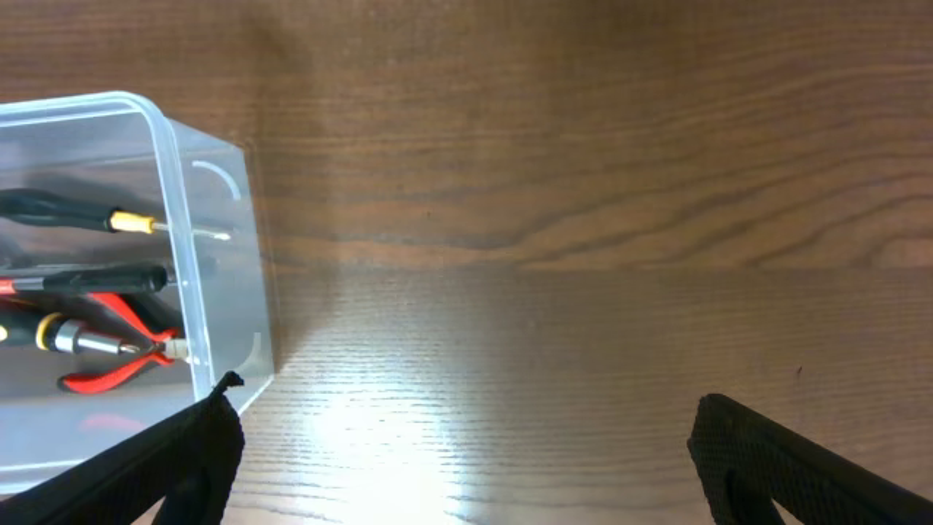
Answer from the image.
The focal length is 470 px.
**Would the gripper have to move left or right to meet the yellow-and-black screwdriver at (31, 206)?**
I'd say left.

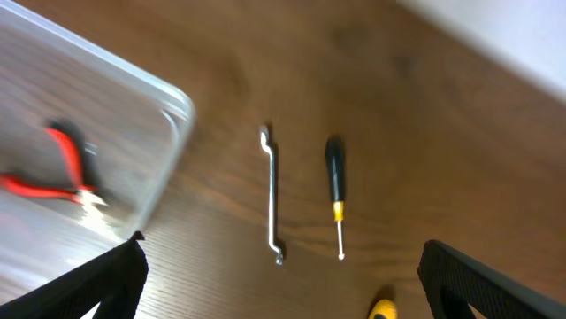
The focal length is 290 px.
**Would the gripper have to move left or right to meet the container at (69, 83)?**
I'd say left.

